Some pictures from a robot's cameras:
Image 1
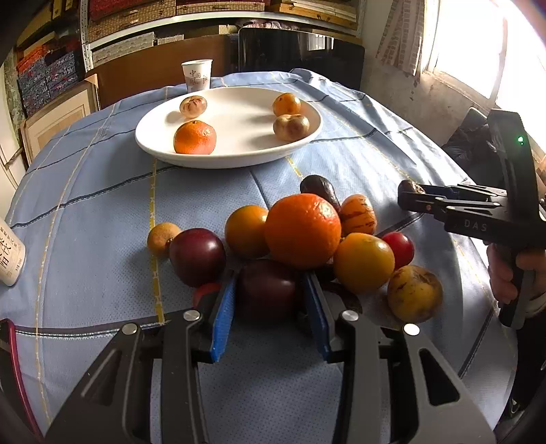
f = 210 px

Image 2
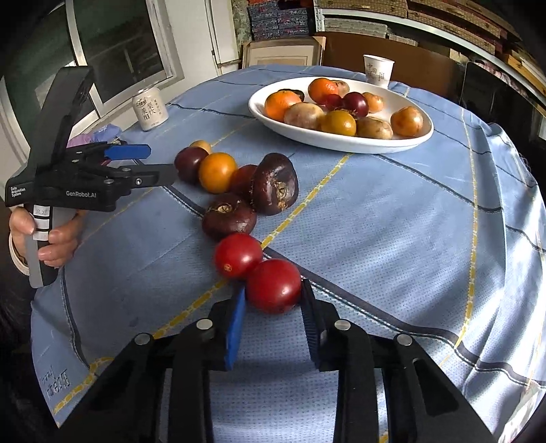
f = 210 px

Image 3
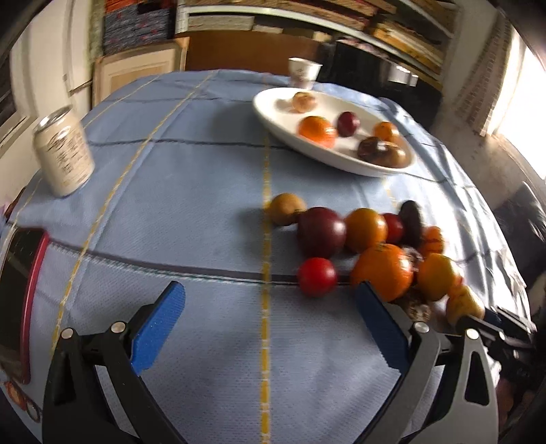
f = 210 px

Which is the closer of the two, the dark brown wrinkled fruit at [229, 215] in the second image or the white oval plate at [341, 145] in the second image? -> The dark brown wrinkled fruit.
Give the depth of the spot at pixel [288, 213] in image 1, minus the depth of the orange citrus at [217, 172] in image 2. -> -55 millimetres.
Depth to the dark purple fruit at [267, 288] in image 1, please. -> 109 millimetres.
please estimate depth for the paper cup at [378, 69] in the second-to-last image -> 317 millimetres.
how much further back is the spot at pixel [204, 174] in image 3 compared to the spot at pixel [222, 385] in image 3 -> 107 millimetres.
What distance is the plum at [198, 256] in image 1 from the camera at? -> 123 millimetres.
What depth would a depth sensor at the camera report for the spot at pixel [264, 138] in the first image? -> 259 millimetres.
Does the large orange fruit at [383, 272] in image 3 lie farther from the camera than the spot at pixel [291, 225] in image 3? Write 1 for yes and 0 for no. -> 0
